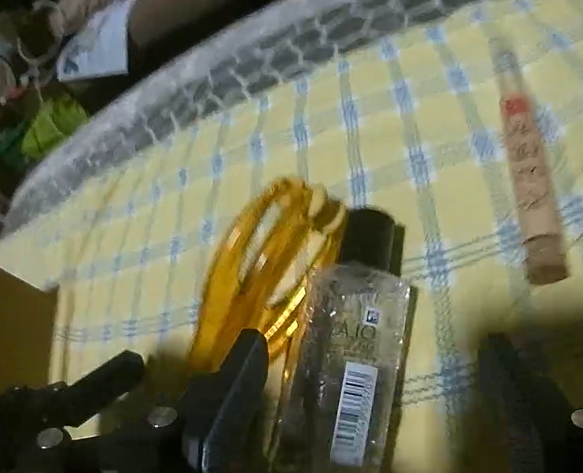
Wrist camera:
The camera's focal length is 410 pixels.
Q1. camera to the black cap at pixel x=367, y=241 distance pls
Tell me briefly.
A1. Depth: 5.8 in.

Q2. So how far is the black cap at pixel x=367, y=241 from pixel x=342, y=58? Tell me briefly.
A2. Estimated: 5.7 in.

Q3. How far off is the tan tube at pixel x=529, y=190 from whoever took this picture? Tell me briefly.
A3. Maybe 4.9 in.

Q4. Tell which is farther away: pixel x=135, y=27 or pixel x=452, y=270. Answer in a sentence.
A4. My answer is pixel x=135, y=27.

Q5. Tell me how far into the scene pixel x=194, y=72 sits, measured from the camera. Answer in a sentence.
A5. I'd estimate 13.6 in.

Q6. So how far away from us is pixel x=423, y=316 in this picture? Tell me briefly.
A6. 5.5 in.

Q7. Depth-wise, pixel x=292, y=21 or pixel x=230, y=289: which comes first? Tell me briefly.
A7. Pixel x=230, y=289, by the look of it.

